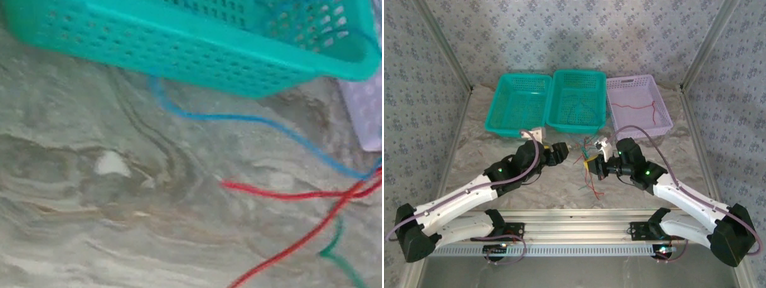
Let me know the depth of point (x=191, y=76). Roughly is fine. Write numbers in words.
thirty-seven centimetres

Does point (x=117, y=270) or point (x=313, y=14) sit farther from the camera?
point (x=313, y=14)

Please compute the straight-line distance between point (x=313, y=14) and point (x=117, y=270). Roughly is fine. Write numbers in words.
twenty-four centimetres

How far is point (x=200, y=236) away from point (x=191, y=28)? Roughly is fine. Write numbers in words.
fourteen centimetres

Quick one: depth of point (x=191, y=28)? Roughly is fine. Write numbers in words.
twenty-seven centimetres

Tell me the distance between the camera and point (x=110, y=233). Roughly is fine. Write numbers in words.
thirty-one centimetres

Depth order question: does point (x=351, y=182) come after point (x=200, y=236) going away from the camera? (yes/no)
yes

